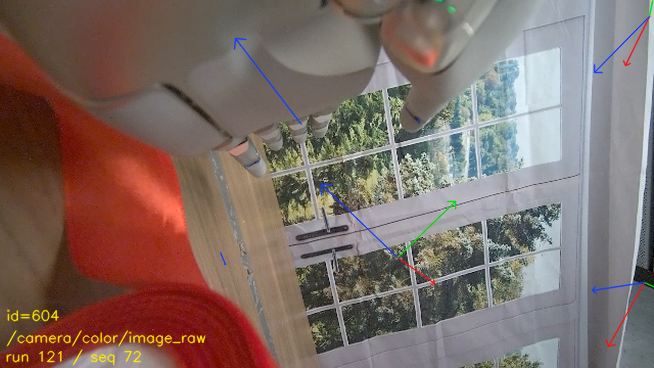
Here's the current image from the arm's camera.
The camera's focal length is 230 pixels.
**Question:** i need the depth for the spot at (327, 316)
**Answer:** Measured from the camera, the spot at (327, 316) is 57.9 cm away.

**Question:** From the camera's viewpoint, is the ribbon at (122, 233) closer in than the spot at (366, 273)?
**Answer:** yes

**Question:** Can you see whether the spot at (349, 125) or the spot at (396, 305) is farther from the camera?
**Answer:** Comparing the spot at (396, 305) and the spot at (349, 125), the more distant object is the spot at (396, 305).

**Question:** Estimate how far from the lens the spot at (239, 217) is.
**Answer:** The spot at (239, 217) has a depth from the camera of 27.0 cm.

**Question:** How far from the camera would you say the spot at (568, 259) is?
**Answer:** Seen from the camera, the spot at (568, 259) lies at a depth of 60.2 cm.

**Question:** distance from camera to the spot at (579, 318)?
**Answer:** From the lens, the spot at (579, 318) is about 64.4 cm away.

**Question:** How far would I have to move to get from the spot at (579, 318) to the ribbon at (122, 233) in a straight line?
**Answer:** The distance separating the spot at (579, 318) and the ribbon at (122, 233) is roughly 102.2 cm.

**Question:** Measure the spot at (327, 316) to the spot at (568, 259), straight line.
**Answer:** Measured point to point, the spot at (327, 316) and the spot at (568, 259) are 65.1 cm apart.

